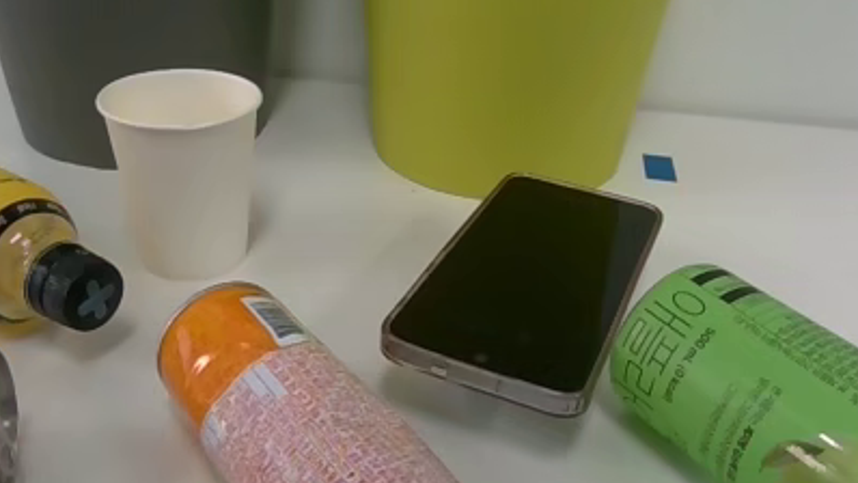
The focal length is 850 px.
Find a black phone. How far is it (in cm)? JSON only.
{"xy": [535, 294], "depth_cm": 33.4}
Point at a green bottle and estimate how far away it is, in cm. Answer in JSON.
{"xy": [805, 432], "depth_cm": 25.5}
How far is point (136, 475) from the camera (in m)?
0.297
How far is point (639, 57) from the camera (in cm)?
47.0
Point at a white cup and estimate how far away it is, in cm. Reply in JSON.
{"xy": [184, 158], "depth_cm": 35.7}
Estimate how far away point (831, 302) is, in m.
0.412
